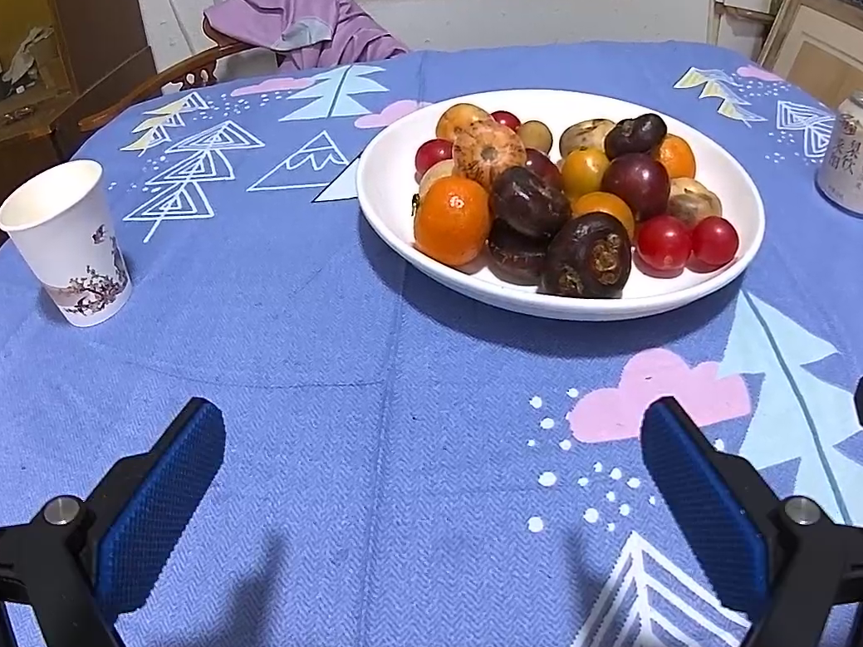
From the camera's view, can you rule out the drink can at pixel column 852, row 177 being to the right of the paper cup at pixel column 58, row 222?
no
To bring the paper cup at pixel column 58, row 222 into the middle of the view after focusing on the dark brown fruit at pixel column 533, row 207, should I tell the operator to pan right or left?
left
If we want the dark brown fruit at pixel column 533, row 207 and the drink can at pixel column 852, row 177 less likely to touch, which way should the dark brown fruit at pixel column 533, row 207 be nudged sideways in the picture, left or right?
left
